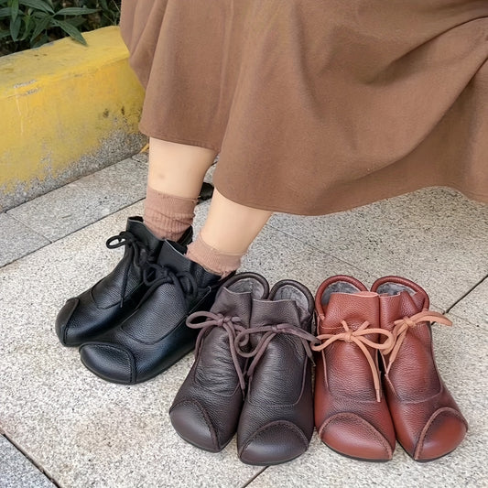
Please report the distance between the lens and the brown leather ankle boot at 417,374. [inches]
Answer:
From the viewpoint of this photo, the brown leather ankle boot at 417,374 is 51.3 in away.
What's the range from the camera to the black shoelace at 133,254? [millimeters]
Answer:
The camera is separated from the black shoelace at 133,254 by 1433 mm.
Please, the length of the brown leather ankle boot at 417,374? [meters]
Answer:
The longest side of the brown leather ankle boot at 417,374 is approximately 0.243 m.
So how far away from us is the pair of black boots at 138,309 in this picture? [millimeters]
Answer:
Seen from the camera, the pair of black boots at 138,309 lies at a depth of 1400 mm.
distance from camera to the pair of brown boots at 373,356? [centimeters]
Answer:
From the lens, the pair of brown boots at 373,356 is about 132.8 cm away.
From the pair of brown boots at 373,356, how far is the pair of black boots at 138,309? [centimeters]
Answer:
Taking depth into account, the pair of brown boots at 373,356 and the pair of black boots at 138,309 are 33.3 cm apart.
